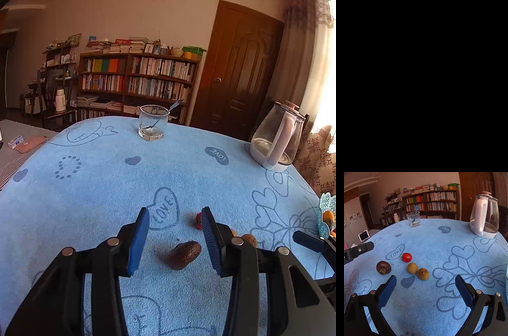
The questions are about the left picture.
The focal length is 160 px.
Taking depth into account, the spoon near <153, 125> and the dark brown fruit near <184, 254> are 31.1 centimeters apart.
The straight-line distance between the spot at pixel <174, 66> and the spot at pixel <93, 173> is 172.1 centimeters.
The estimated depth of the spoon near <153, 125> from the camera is 38.1 centimeters.
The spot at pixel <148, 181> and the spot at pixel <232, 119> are 190.3 centimeters apart.
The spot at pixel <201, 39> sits 139.0 centimeters from the camera.
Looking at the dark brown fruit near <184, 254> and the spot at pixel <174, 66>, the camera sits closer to the dark brown fruit near <184, 254>.
